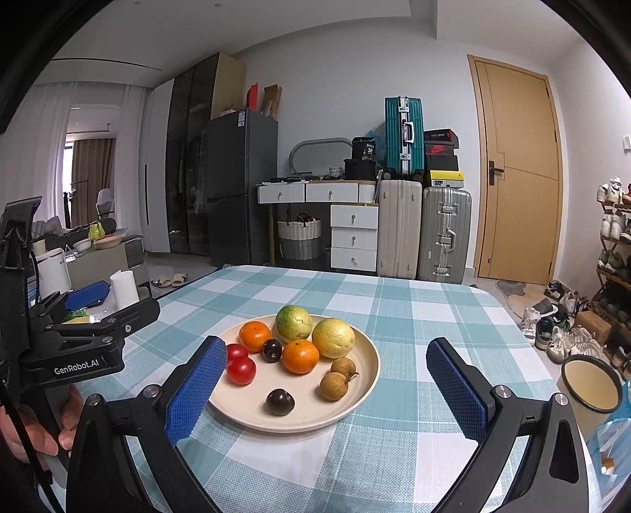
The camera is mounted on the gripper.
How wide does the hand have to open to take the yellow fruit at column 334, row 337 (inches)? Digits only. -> 2.0
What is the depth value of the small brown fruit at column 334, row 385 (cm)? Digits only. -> 21.5
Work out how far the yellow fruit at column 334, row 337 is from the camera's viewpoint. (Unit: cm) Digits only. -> 26.9
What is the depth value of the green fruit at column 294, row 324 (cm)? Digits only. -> 29.7
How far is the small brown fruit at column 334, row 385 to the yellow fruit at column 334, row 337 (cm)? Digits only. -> 6.4
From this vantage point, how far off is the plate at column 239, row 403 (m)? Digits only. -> 0.206
